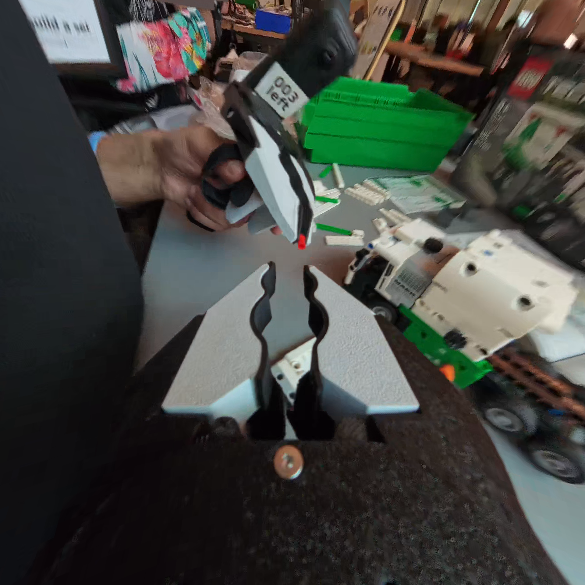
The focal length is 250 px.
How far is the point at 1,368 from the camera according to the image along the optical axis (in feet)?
0.33

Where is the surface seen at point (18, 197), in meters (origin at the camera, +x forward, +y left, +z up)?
(0.114, 0.127, 0.044)

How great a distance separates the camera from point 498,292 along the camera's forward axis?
14.5 centimetres

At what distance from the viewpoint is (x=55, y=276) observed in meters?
0.13

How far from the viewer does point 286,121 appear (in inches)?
18.11

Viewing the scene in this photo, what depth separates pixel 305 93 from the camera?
0.21m

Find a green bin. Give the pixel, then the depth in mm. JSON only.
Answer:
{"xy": [380, 132], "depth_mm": 431}

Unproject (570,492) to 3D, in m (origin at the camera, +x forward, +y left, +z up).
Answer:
(0.161, -0.182, -0.131)

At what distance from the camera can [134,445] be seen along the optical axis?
5.6 cm

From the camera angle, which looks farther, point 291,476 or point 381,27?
point 381,27

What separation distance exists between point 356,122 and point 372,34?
0.85 m

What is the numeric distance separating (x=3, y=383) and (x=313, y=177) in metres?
0.43

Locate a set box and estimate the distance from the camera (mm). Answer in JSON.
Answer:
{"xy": [538, 126], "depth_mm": 344}

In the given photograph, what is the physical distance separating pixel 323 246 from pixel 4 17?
26.4cm

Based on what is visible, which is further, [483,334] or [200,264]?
[200,264]

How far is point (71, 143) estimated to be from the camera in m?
0.14

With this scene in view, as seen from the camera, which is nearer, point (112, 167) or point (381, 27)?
point (112, 167)

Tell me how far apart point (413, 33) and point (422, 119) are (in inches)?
212.58

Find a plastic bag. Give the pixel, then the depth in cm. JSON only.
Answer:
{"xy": [421, 193], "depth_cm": 43.5}

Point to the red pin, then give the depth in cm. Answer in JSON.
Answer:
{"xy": [301, 242], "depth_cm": 15.0}

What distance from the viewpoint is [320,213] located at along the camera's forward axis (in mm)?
348
